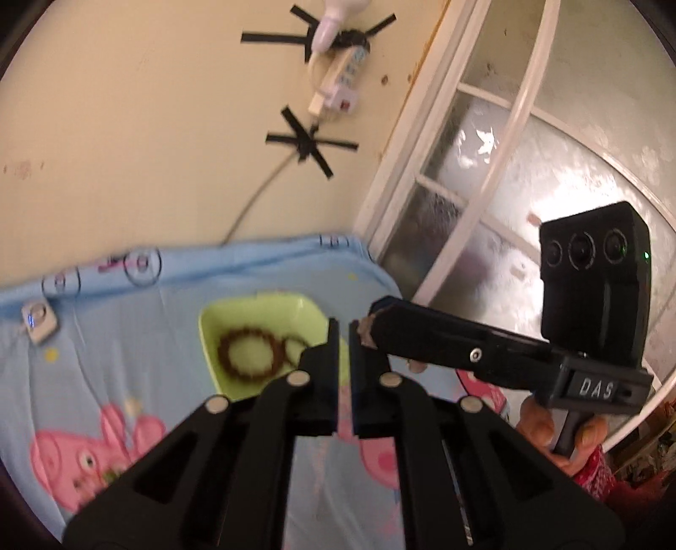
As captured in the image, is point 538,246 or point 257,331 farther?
point 538,246

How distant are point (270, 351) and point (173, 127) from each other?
1.139 ft

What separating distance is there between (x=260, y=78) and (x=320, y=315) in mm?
375

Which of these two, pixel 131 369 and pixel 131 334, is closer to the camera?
pixel 131 369

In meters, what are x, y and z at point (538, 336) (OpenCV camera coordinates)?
(0.439, 0.150, 0.442)

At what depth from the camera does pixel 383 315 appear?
3.53 inches

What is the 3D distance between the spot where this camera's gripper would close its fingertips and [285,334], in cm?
26.0

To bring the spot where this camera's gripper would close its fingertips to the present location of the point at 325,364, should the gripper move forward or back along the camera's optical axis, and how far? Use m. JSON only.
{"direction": "back", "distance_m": 0.042}

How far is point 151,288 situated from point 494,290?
0.671 metres

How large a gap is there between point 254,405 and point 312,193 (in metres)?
0.519

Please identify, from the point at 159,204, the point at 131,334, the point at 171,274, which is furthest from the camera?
the point at 171,274

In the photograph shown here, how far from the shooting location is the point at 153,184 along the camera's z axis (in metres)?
0.297

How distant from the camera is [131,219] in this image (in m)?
0.297

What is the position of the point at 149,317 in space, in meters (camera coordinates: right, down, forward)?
(-0.275, 0.070, 0.294)

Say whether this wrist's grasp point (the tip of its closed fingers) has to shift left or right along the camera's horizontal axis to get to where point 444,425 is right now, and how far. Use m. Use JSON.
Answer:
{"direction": "right", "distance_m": 0.030}

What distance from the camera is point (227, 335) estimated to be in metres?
0.320

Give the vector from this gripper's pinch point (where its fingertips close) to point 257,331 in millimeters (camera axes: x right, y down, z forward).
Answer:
(-119, 55, 219)

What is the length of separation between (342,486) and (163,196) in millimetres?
458

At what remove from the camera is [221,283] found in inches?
16.33

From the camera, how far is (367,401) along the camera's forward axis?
0.233ft

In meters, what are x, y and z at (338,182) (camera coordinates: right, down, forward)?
(-0.006, -0.198, 0.575)

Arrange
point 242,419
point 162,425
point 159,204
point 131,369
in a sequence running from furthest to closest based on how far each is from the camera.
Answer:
point 159,204 → point 131,369 → point 162,425 → point 242,419

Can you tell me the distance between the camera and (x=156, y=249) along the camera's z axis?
348 millimetres

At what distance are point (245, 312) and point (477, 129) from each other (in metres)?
0.615

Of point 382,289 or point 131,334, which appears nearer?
point 131,334

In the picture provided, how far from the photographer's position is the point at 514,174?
1.417 feet

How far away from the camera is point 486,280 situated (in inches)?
20.69
